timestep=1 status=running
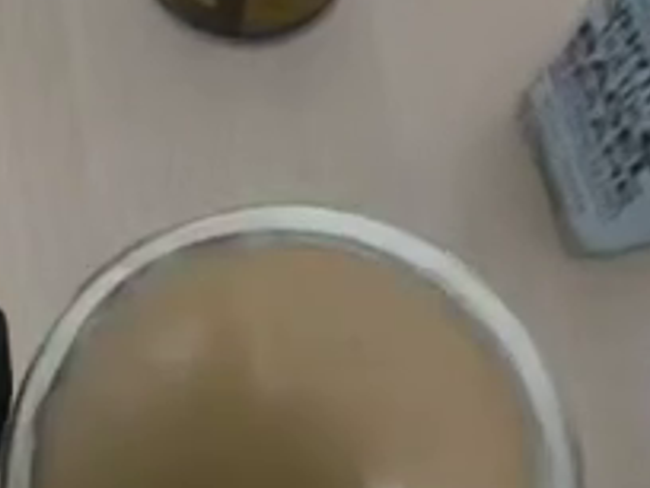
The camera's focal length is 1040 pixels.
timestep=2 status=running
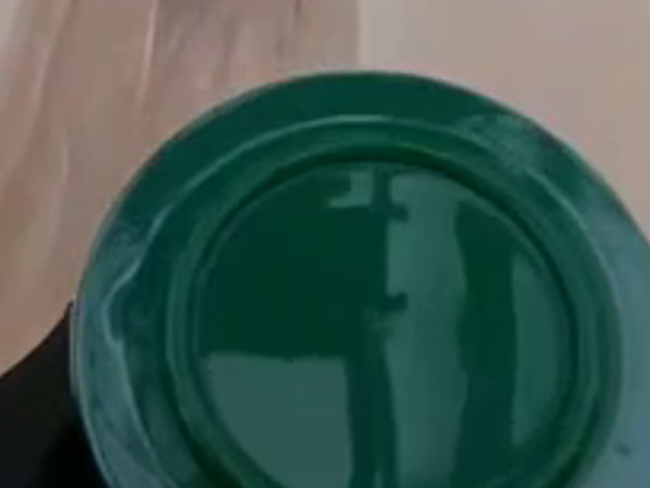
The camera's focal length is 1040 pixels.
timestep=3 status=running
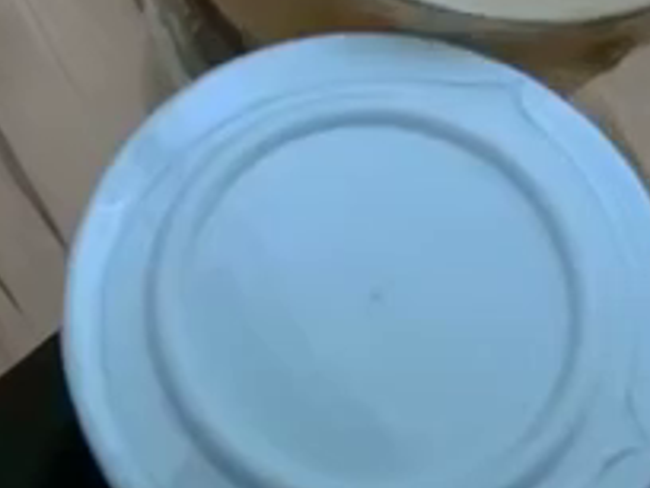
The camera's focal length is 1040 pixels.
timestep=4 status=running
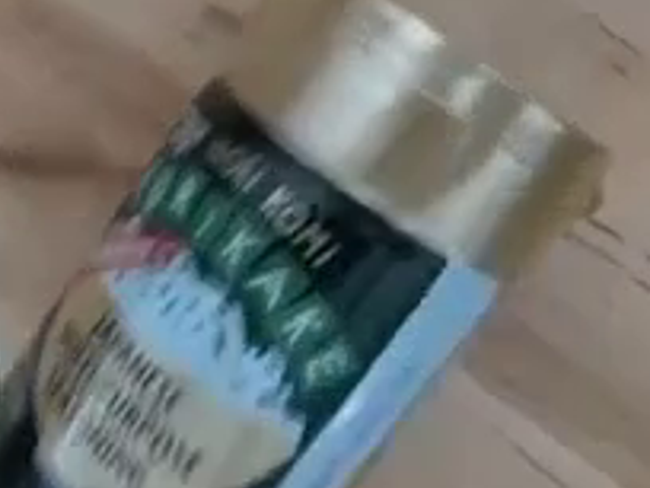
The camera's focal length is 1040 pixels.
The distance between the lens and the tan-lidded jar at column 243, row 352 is 0.13 meters.
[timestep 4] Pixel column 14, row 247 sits 0.20 meters from the camera.
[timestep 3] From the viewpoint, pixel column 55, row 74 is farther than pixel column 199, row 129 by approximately 0.11 meters.
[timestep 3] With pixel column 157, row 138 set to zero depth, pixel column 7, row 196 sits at 0.10 meters.
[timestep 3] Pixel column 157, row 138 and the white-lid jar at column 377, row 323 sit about 0.02 meters from each other.
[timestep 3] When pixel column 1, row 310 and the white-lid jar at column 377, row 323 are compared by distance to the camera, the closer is the white-lid jar at column 377, row 323.
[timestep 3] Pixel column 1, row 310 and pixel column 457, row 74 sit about 0.12 meters from each other.
